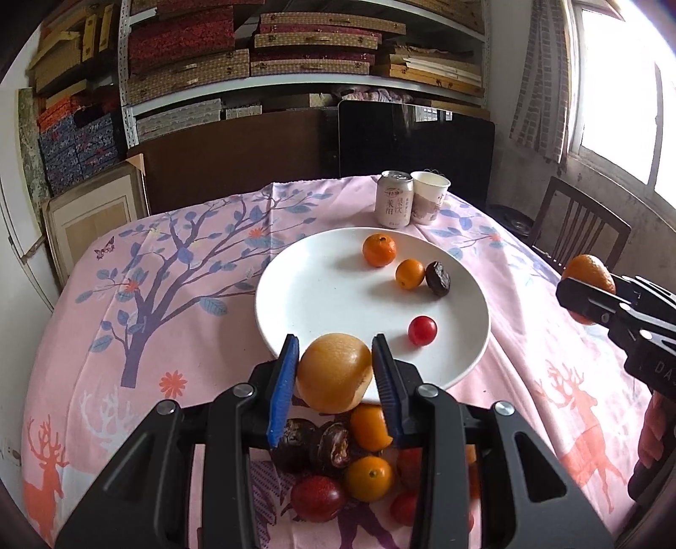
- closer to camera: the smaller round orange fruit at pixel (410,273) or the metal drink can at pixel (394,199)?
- the smaller round orange fruit
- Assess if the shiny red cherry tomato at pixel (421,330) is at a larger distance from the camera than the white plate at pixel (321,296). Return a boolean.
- false
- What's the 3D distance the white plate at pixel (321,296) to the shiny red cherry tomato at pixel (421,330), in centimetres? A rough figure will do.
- 12 centimetres
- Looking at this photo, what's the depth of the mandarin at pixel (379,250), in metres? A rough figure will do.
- 0.33 metres
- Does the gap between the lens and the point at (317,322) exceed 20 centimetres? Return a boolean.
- true
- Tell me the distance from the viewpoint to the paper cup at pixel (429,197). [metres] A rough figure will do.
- 0.41 metres
